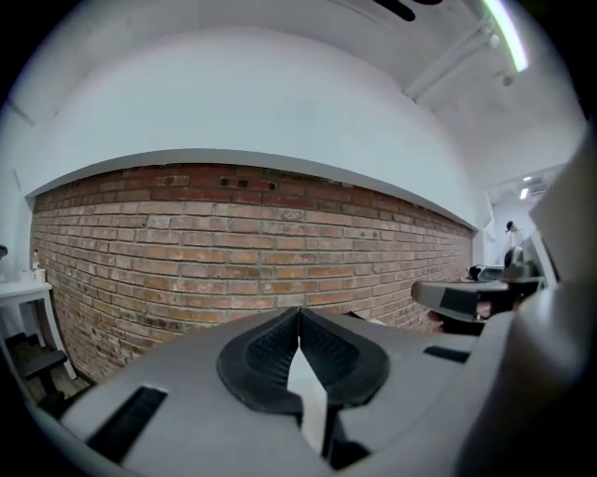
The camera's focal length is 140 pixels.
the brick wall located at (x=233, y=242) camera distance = 50.4 cm
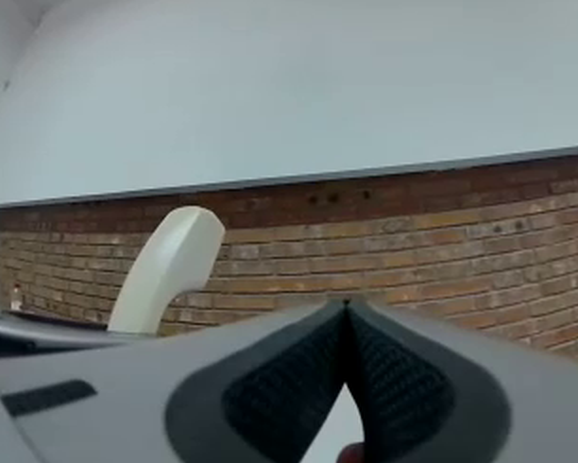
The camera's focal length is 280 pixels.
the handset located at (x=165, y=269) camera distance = 16.9 cm
